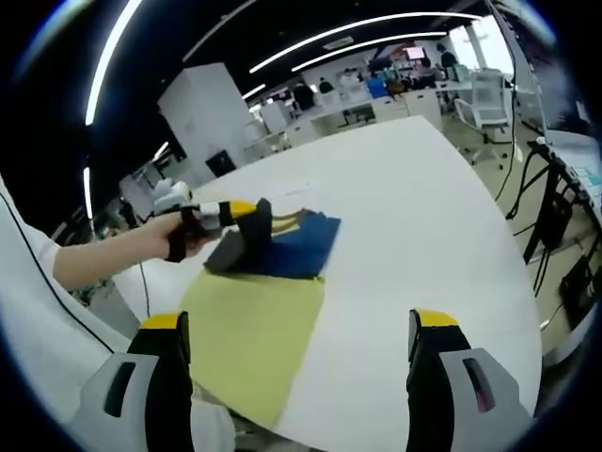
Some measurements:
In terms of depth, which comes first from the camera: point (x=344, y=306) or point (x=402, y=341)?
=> point (x=402, y=341)
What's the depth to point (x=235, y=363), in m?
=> 0.242 m
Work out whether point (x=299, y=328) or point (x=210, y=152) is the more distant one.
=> point (x=210, y=152)
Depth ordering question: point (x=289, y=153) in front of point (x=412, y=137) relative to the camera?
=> no
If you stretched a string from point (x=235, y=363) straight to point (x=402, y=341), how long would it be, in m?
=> 0.238 m
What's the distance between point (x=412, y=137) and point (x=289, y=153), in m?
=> 0.716 m
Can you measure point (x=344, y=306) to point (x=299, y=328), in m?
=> 0.071 m
